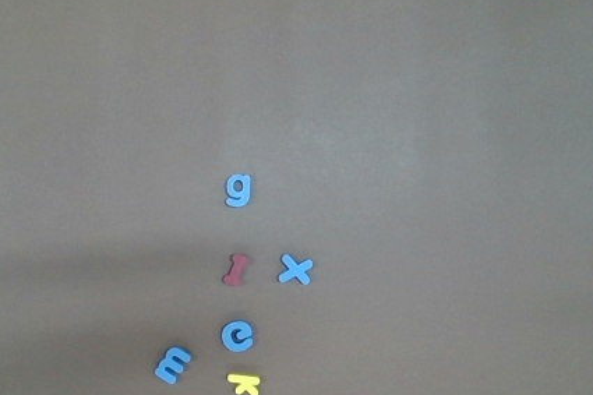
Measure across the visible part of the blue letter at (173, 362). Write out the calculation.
Real size ≈ 3.8 cm
Edge pixels: (162, 380), (182, 350)
Size in the image = sqrt((182 - 162)^2 + (380 - 350)^2) = 36 px
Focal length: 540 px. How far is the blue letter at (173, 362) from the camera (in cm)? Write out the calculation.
Depth = focal length * real size / size in the image = 540 * 3.8 / 36 = 57.0 cm
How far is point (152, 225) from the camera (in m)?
0.548
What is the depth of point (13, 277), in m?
0.551
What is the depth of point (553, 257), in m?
0.556
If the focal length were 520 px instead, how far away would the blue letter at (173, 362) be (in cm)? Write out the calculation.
Depth = focal length * real size / size in the image = 520 * 3.8 / 36 = 54.9 cm
